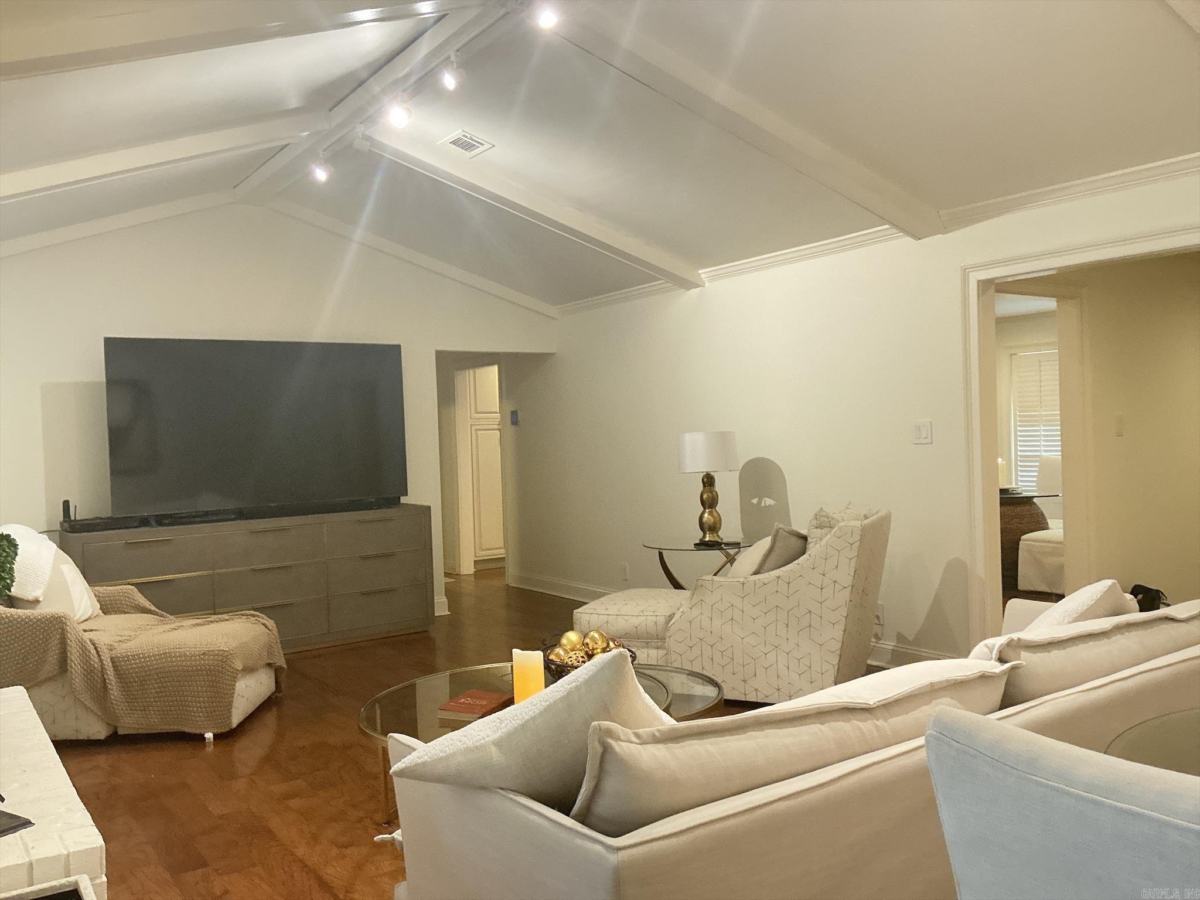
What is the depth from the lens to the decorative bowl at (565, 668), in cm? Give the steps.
Opposite edges: (545, 674), (635, 652)
Real size parallel to the image plane ≈ 32.4 cm
Apparent size = √((635 - 545)² + (674 - 652)²) = 93 px
Focal length ≈ 970 px
Distance = focal length × real size / apparent size = 970 × 32.4 / 93 = 337.9 cm
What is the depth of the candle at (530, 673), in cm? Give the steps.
Opposite edges: (517, 648), (520, 703)
Real size parallel to the image plane ≈ 17.8 cm
Apparent size = √((520 - 517)² + (703 - 648)²) = 55 px
Distance = focal length × real size / apparent size = 970 × 17.8 / 55 = 313.9 cm
